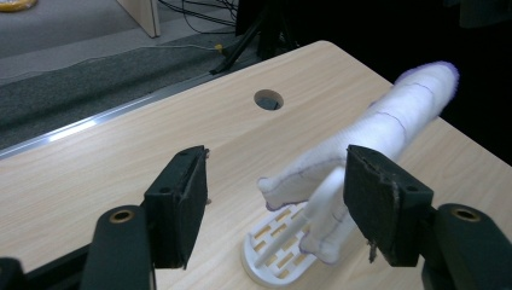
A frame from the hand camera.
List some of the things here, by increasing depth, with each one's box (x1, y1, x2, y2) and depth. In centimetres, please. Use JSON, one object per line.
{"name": "white fabric hand", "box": [257, 62, 459, 263], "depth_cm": 15.7}
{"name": "white plastic stand", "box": [242, 168, 344, 288], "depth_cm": 24.4}
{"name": "black tripod", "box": [210, 0, 298, 75], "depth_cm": 137.7}

